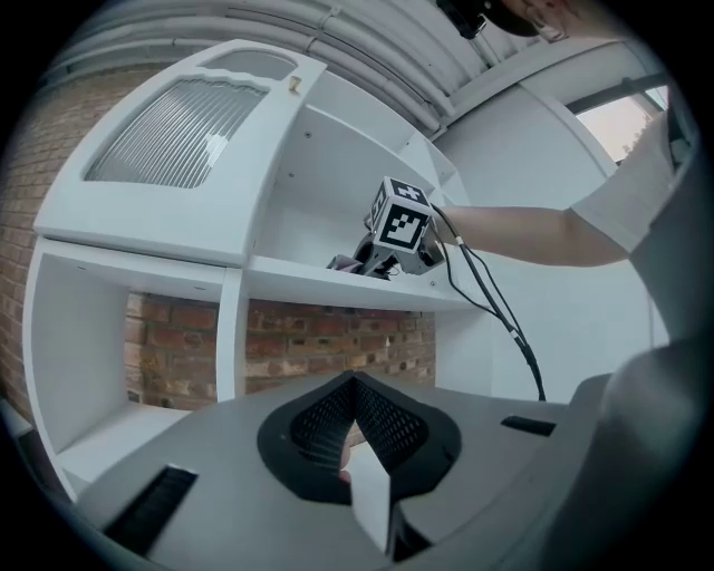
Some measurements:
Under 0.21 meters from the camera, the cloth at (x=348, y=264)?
no

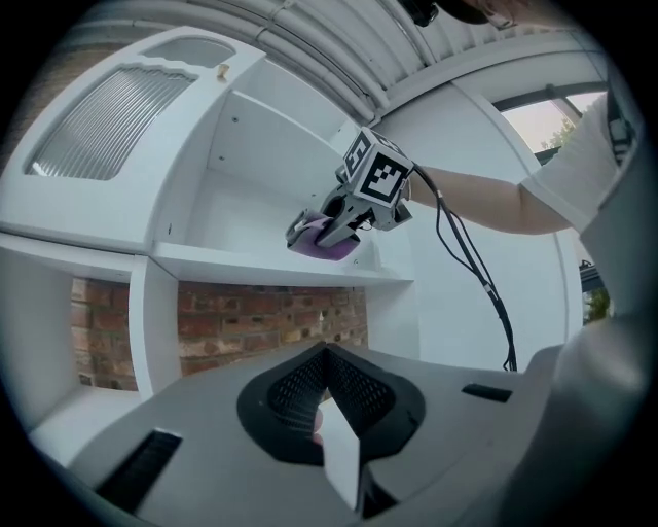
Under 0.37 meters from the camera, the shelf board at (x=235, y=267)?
yes

